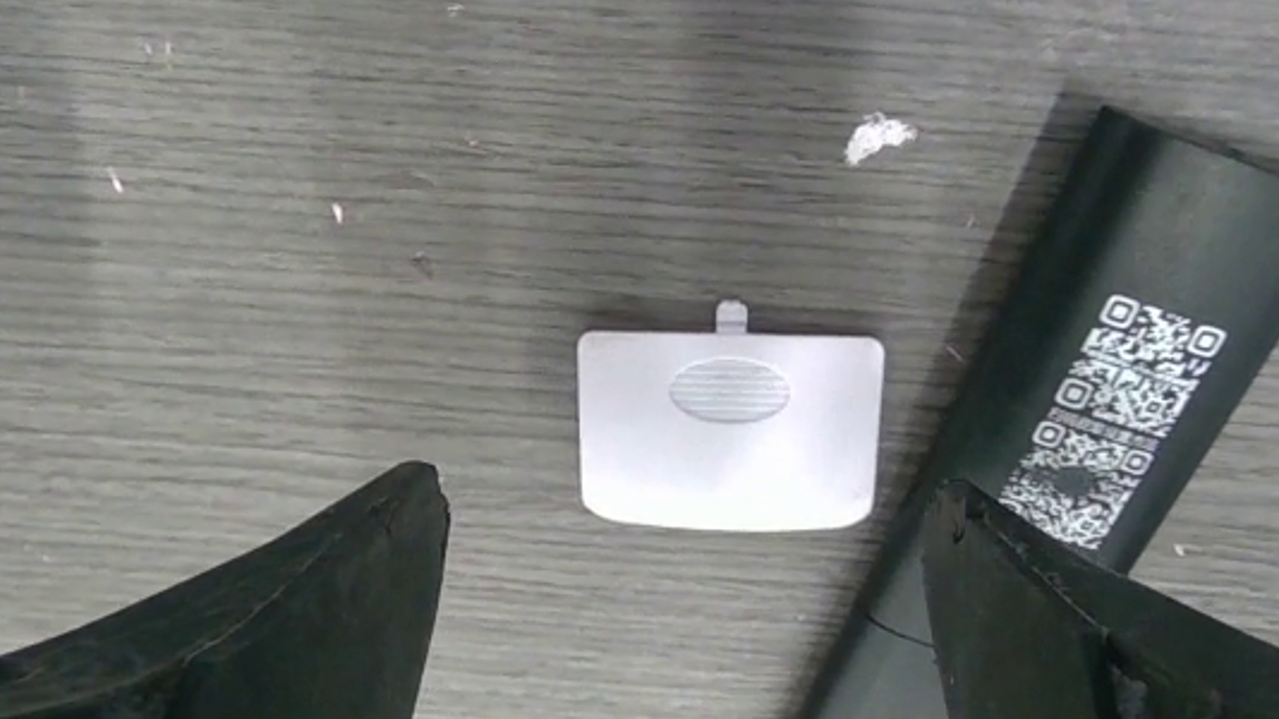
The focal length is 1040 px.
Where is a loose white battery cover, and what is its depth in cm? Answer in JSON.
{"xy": [731, 430], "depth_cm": 17.1}
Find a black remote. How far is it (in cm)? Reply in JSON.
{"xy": [1081, 456], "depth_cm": 15.7}
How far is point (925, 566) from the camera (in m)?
0.15
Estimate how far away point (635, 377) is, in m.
0.17
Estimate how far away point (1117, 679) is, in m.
0.08
